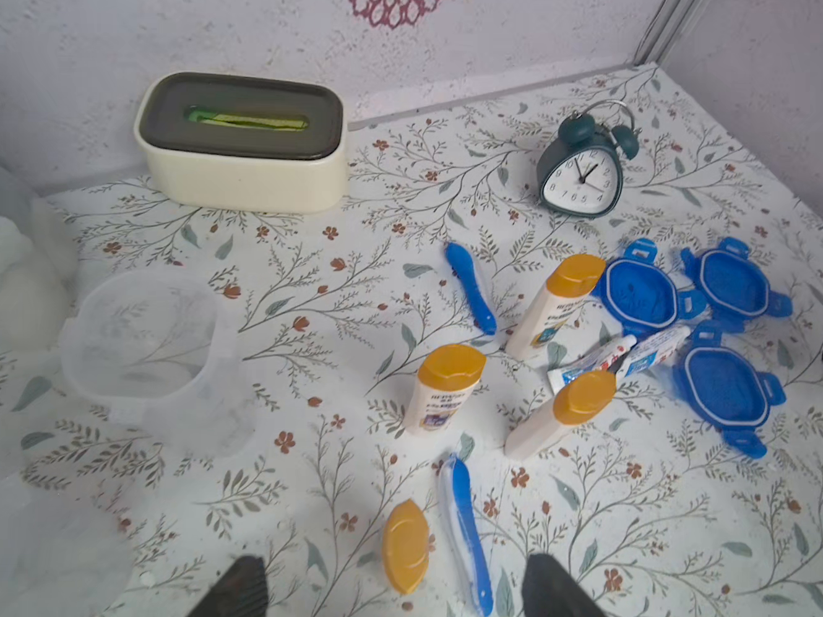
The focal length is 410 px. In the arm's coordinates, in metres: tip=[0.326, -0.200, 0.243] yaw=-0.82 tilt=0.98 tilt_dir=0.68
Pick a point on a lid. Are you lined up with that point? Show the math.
Lid: at (452, 369)
Spot straight below the gripper: (372, 582)
Error right in the picture ≈ 0.043 m
Error up in the picture ≈ 0.110 m
Picture right, in the arm's axes = (cos(yaw), sin(yaw)) = (cos(-0.82), sin(-0.82)) = (0.682, -0.731)
Picture up, in the arm's axes = (-sin(yaw), cos(yaw)) = (0.731, 0.682)
Move = error right * picture right + error up * picture up = 0.043 * (0.682, -0.731) + 0.110 * (0.731, 0.682) = (0.110, 0.044) m
New position = tip + move = (0.326, -0.200) + (0.110, 0.044) = (0.436, -0.156) m
Distance to move = sqrt(0.110^2 + 0.044^2) = 0.118 m
Lined up (within 0.02 m)? 0.118 >= 0.02, so no
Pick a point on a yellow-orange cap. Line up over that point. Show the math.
Yellow-orange cap: at (588, 392)
Spot straight below the gripper: (372, 582)
Error right in the picture ≈ 0.128 m
Error up in the picture ≈ 0.097 m
Picture right, in the arm's axes = (cos(yaw), sin(yaw)) = (cos(-0.82), sin(-0.82)) = (0.682, -0.731)
Picture up, in the arm's axes = (-sin(yaw), cos(yaw)) = (0.731, 0.682)
Move = error right * picture right + error up * picture up = 0.128 * (0.682, -0.731) + 0.097 * (0.731, 0.682) = (0.158, -0.027) m
New position = tip + move = (0.326, -0.200) + (0.158, -0.027) = (0.484, -0.227) m
Distance to move = sqrt(0.158^2 + (-0.027)^2) = 0.160 m
Lined up before moving (within 0.02 m)? 0.160 >= 0.02, so no
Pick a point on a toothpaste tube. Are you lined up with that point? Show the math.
Toothpaste tube: at (625, 356)
Spot straight below the gripper: (372, 582)
Error right in the picture ≈ 0.239 m
Error up in the picture ≈ 0.180 m
Picture right, in the arm's axes = (cos(yaw), sin(yaw)) = (cos(-0.82), sin(-0.82)) = (0.682, -0.731)
Picture up, in the arm's axes = (-sin(yaw), cos(yaw)) = (0.731, 0.682)
Move = error right * picture right + error up * picture up = 0.239 * (0.682, -0.731) + 0.180 * (0.731, 0.682) = (0.295, -0.052) m
New position = tip + move = (0.326, -0.200) + (0.295, -0.052) = (0.621, -0.252) m
Distance to move = sqrt(0.295^2 + (-0.052)^2) = 0.300 m
Lined up (within 0.02 m)? 0.300 >= 0.02, so no
